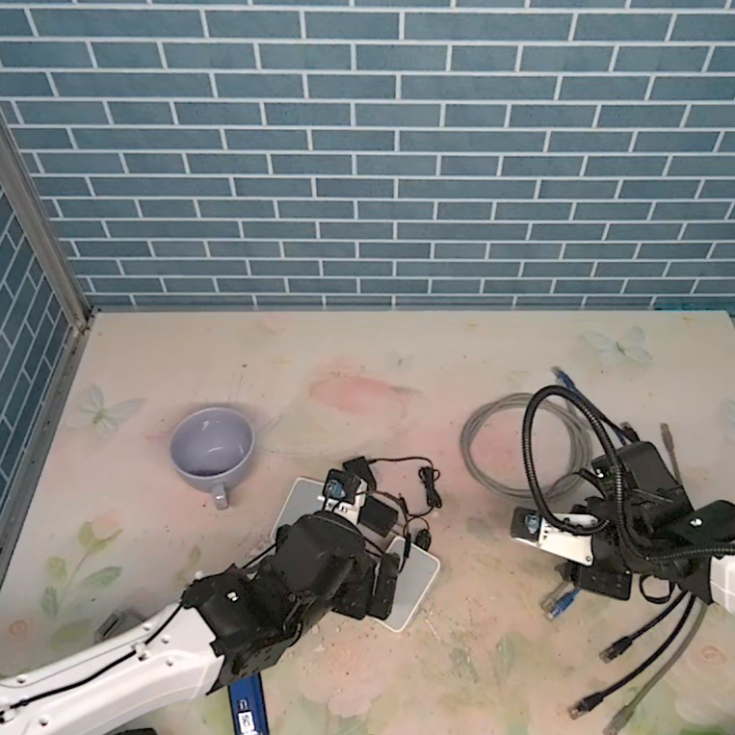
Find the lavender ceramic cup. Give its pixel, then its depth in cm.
(210, 446), 102.8 cm
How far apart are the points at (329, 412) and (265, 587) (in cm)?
49.2
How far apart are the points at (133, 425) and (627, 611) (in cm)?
75.4
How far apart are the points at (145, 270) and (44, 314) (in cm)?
18.0
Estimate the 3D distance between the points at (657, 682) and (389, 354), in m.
0.615
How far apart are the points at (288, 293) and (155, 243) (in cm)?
23.6
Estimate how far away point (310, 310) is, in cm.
127.1
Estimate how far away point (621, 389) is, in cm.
114.6
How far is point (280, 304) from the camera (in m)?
1.273
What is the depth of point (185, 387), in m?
1.134
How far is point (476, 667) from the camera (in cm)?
85.5
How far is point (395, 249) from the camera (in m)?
1.189
